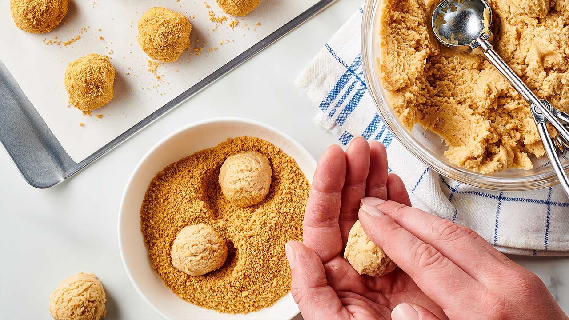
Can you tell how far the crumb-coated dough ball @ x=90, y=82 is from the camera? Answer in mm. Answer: 378
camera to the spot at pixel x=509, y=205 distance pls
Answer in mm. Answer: 367
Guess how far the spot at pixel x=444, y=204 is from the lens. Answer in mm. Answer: 361
